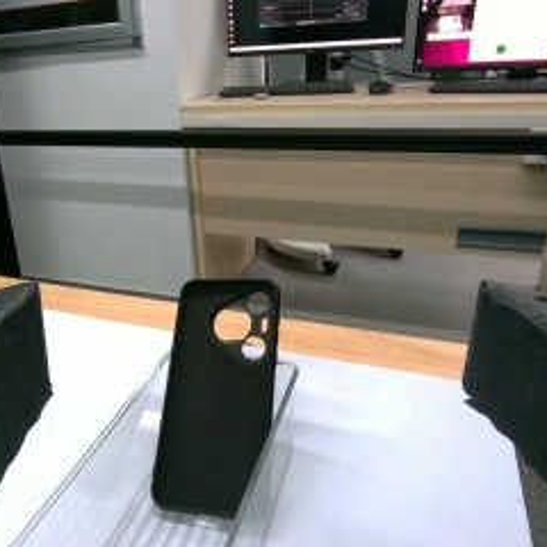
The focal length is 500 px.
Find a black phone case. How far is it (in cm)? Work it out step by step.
Pixel: (219, 397)
Edges: (202, 512), (237, 280)
Size in pixels = √((237 − 202)² + (512 − 280)²) = 235 px
Physical size ≈ 16.3 cm
Distance from the camera = focal length × physical size ÷ size in pixels = 500 × 16.3 ÷ 235 = 34.7 cm
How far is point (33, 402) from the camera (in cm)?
9.2
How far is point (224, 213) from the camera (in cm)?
163.8
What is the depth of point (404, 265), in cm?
210.8
